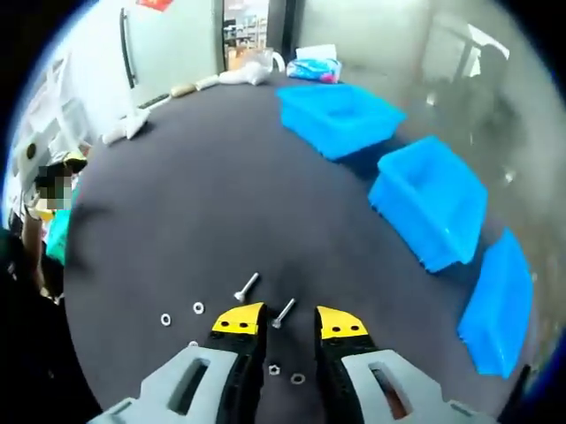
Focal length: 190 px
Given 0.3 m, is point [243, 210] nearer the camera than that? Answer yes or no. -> Yes.
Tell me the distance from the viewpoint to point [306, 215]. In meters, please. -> 0.169 m.
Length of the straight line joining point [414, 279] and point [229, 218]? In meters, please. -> 0.180 m.
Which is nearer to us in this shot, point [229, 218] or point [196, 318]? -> Point [196, 318].
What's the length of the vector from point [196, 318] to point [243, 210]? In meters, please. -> 0.102 m.
